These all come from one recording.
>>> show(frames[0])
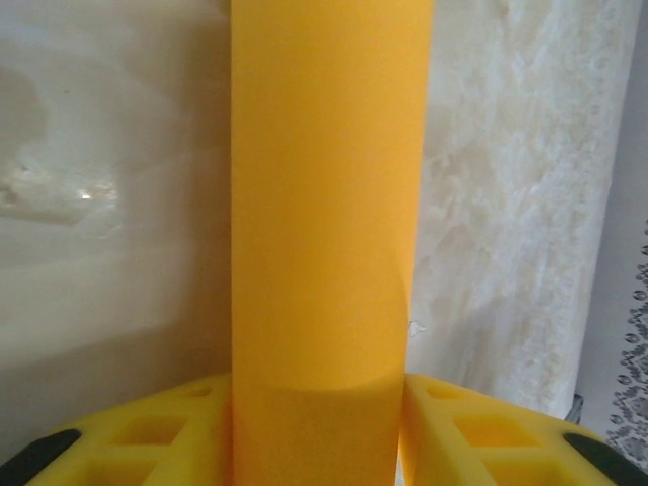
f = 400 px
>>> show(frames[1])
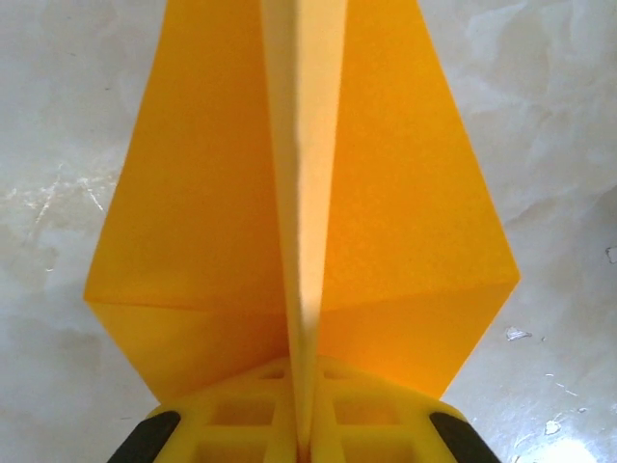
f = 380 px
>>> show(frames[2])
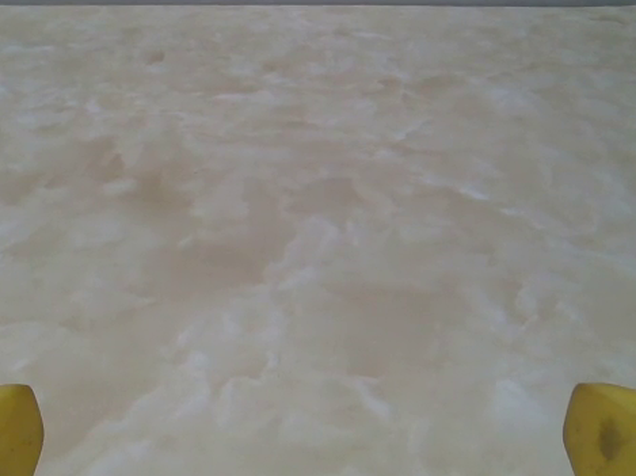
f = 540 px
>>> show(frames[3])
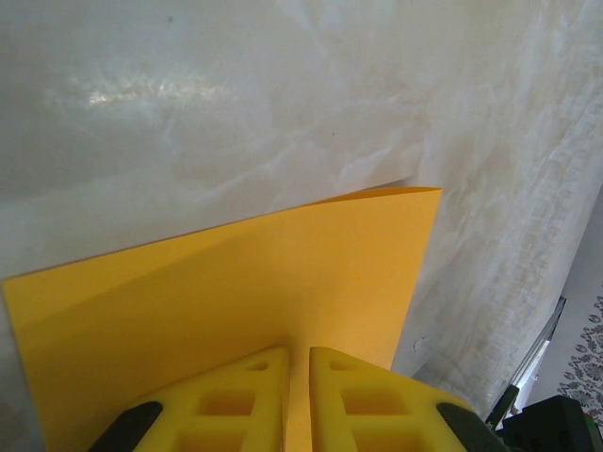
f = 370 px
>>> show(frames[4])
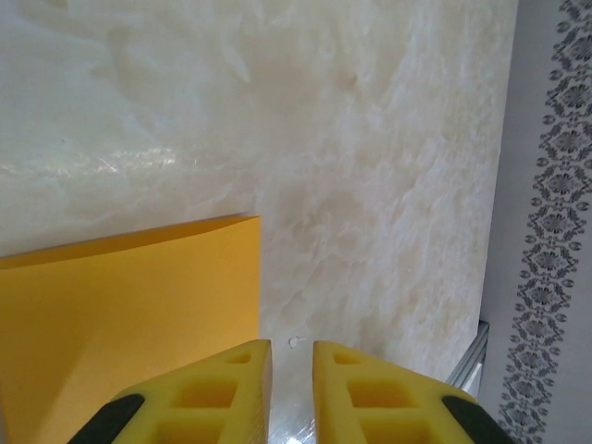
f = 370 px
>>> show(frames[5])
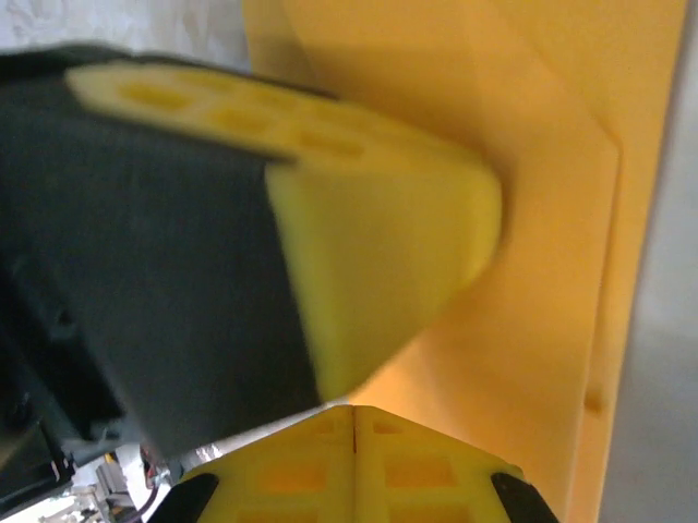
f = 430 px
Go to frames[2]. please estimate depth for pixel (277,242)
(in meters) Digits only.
0.242
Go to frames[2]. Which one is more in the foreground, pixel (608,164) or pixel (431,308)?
pixel (431,308)
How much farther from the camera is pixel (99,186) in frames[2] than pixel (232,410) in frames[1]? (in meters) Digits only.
0.195
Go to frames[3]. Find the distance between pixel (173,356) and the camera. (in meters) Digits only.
0.068
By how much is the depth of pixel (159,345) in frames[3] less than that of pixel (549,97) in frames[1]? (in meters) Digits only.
0.058
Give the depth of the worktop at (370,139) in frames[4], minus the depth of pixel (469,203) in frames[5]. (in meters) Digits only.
0.176
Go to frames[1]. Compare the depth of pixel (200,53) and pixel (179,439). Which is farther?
pixel (200,53)
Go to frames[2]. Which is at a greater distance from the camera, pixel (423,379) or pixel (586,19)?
pixel (586,19)
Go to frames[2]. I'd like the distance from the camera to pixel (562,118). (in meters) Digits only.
0.312
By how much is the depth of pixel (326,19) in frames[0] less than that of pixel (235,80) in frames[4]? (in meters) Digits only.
0.087
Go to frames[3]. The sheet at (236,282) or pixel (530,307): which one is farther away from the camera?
pixel (530,307)
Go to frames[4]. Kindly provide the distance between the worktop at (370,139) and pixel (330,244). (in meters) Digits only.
0.075
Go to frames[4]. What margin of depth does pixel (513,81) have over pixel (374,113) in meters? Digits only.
0.279
